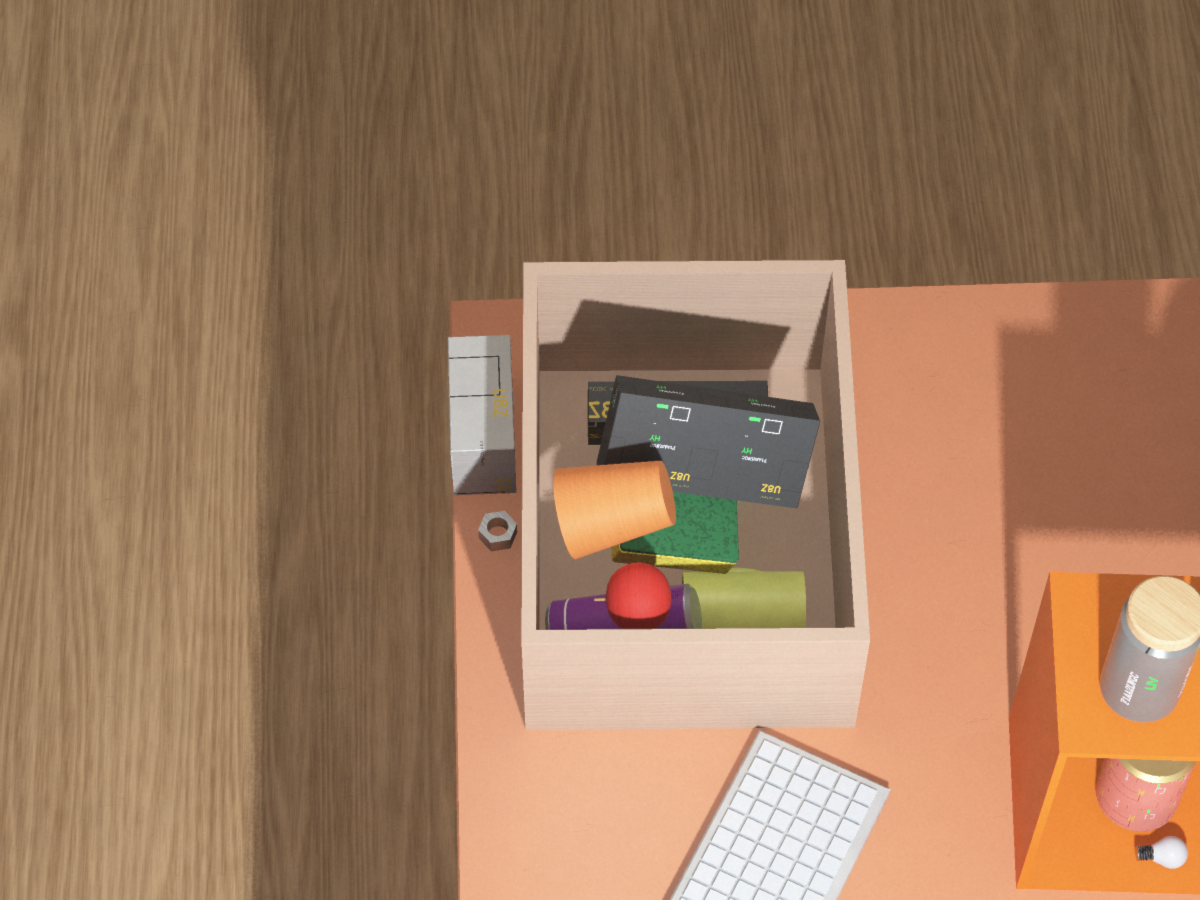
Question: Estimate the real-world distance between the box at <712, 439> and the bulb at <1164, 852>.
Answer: 0.54 m

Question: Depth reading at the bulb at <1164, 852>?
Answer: 2.52 m

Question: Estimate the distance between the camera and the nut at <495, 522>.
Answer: 2.72 m

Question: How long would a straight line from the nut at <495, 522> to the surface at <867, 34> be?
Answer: 1.44 m

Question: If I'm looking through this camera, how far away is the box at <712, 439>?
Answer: 2.57 m

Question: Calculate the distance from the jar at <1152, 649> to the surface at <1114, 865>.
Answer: 0.39 m

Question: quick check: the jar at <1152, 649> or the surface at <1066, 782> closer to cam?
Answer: the jar at <1152, 649>

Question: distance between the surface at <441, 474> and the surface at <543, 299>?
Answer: 0.88 m

